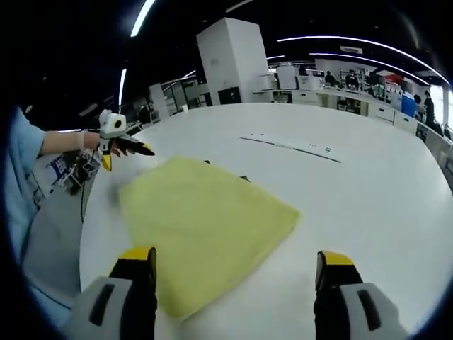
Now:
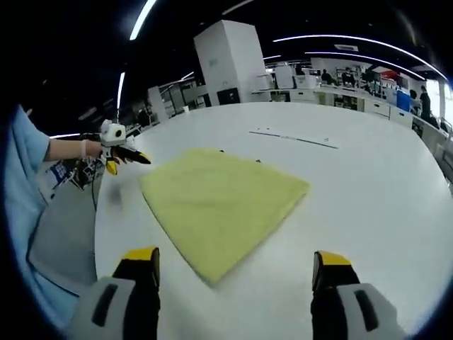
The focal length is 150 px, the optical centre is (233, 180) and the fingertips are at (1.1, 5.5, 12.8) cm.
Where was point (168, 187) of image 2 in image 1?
[147, 202]
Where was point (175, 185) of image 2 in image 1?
[154, 201]
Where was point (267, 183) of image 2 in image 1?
[250, 209]
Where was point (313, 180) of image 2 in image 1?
[307, 203]
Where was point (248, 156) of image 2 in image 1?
[236, 171]
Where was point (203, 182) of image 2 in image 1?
[182, 201]
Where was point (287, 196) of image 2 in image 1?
[274, 227]
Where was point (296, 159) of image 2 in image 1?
[290, 176]
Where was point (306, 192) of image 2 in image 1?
[297, 223]
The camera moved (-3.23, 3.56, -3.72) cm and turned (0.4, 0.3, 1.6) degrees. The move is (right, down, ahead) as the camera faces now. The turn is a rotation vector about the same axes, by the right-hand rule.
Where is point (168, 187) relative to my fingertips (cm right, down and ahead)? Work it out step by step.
In image 1: (147, 202)
Lens distortion: too large to triangulate
Depth by eye ≈ 31.0 cm
Right of the camera ≈ -14.4 cm
Down from the camera ≈ 1.5 cm
From the fingertips = (right, down, depth) - fingertips = (-14.4, 1.5, 31.0) - (1.1, 5.5, 12.8) = (-15.5, -4.0, 18.2) cm
Between the fingers? no
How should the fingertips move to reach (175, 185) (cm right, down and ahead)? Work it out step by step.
In image 1: (154, 201)
Lens distortion: too large to triangulate
Depth by eye ≈ 31.0 cm
Right of the camera ≈ -12.7 cm
Down from the camera ≈ 1.0 cm
From the fingertips = (right, down, depth) - fingertips = (-12.7, 1.0, 31.0) - (1.1, 5.5, 12.8) = (-13.8, -4.5, 18.2) cm
Between the fingers? no
